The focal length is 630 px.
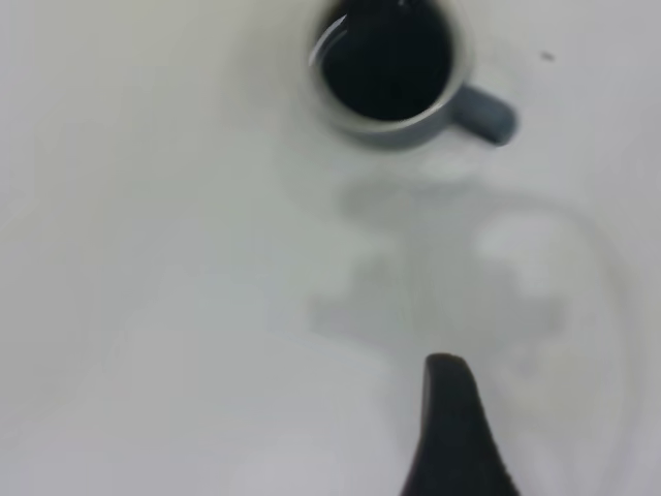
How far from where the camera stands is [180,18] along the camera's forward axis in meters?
0.420

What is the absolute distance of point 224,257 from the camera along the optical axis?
1.440 feet

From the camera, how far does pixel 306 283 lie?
434 mm

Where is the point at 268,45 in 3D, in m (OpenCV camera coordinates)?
(-0.045, -0.137, 0.415)

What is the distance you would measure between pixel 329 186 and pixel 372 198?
0.030 meters

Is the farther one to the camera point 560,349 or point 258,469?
point 258,469

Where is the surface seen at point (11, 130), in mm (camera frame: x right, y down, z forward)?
(-227, -87, 445)

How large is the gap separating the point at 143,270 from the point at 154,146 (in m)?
0.087

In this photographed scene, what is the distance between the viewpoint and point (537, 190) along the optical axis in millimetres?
406

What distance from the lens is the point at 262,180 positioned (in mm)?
428

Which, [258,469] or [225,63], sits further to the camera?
[258,469]

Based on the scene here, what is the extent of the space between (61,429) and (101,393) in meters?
0.043

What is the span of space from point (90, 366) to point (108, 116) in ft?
0.588

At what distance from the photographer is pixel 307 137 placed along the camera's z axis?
0.421 metres

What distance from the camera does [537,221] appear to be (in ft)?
1.343

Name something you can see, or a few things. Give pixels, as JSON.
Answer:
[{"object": "cup", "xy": [386, 72]}]

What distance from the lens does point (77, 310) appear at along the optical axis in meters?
0.457
